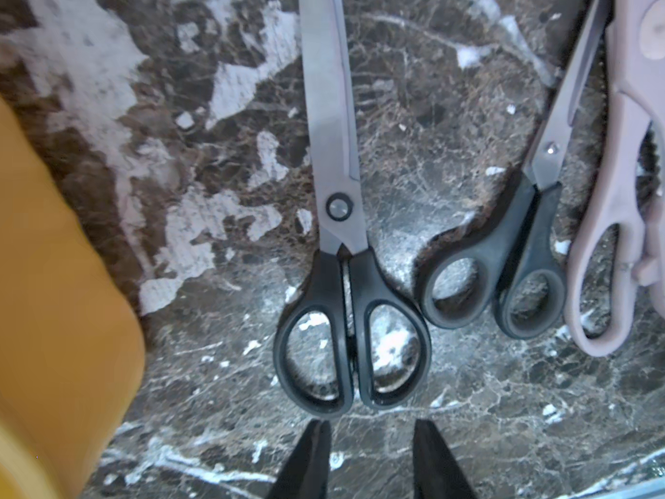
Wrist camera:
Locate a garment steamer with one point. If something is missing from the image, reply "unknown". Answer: unknown
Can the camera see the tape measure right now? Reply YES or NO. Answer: NO
